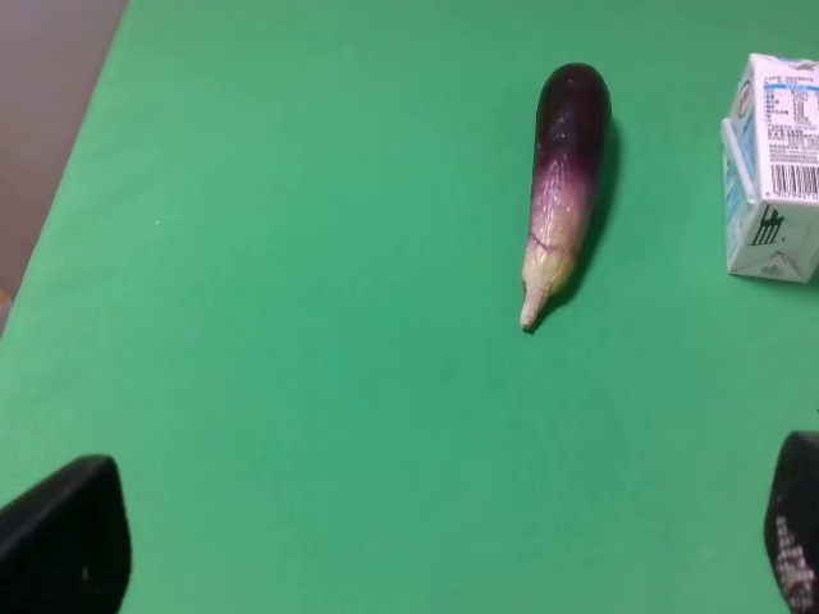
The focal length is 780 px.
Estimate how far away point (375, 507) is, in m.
0.354
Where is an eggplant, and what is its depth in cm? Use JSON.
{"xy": [566, 179], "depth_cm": 41.1}
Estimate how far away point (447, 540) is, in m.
0.344
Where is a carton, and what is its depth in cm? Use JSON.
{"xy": [772, 166], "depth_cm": 37.1}
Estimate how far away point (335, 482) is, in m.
0.361
